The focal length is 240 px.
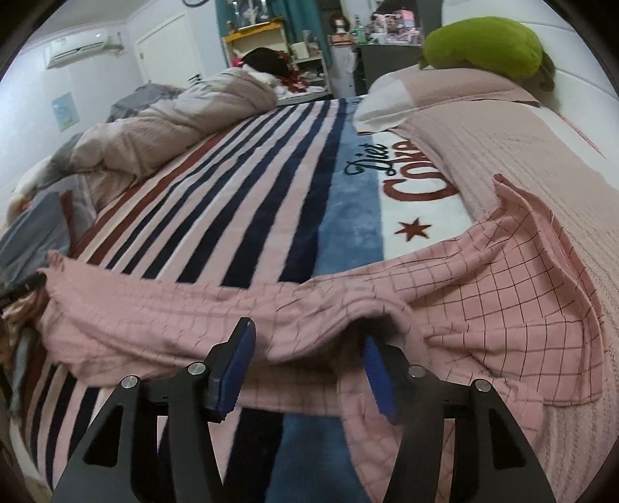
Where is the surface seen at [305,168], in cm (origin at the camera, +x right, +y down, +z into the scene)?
(0.2, -16.1, 38.4)

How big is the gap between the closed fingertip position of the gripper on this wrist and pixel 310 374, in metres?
0.038

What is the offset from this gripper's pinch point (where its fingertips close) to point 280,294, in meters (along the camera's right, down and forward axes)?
(-0.020, -0.011, 0.063)

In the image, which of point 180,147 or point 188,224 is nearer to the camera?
point 188,224

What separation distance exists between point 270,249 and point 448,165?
0.258 m

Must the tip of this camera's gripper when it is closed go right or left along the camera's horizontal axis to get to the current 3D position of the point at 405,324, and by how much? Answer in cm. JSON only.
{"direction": "right", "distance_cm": 4.5}

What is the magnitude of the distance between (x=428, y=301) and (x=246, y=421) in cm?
15.6

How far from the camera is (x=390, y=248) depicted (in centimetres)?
21.8

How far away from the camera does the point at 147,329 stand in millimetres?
155

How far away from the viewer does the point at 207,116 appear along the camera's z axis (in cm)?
68.5

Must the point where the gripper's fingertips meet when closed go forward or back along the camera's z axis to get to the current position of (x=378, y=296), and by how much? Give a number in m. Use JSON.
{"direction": "back", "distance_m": 0.026}

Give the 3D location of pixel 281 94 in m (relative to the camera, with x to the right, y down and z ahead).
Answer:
(-0.160, -1.192, 1.374)

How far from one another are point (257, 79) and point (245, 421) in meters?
1.068

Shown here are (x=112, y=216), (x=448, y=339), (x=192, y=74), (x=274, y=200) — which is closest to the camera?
(x=448, y=339)

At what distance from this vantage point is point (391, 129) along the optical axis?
43.5cm

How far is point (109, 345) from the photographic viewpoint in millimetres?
157

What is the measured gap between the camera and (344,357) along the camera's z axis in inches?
5.09

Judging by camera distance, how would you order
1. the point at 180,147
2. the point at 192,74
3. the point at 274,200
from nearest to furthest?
the point at 274,200
the point at 180,147
the point at 192,74

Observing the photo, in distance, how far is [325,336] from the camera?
0.110 meters

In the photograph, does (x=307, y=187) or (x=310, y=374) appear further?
(x=307, y=187)

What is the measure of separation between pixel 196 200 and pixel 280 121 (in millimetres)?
506

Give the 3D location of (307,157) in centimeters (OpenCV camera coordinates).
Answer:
(0.6, -19.8, 41.7)

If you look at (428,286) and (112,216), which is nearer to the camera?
(428,286)

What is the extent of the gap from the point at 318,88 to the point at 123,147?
1.544 metres

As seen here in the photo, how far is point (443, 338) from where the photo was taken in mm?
133

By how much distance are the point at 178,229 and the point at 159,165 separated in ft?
1.609

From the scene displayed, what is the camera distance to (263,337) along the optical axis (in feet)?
0.440
